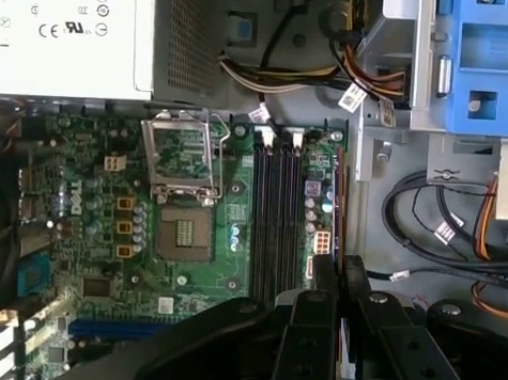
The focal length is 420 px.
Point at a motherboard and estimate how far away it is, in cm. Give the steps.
Position in the image: (175, 215)
Edges: (49, 250), (337, 245)
Size in pixels = sqrt((337 - 49)^2 + (250 - 245)^2) = 288 px
Real size: about 22.1 cm
Distance = focal length * real size / size in pixels = 420 * 22.1 / 288 = 32.2 cm
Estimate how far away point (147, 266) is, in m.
0.322
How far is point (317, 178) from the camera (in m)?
0.316
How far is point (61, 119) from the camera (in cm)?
31.2
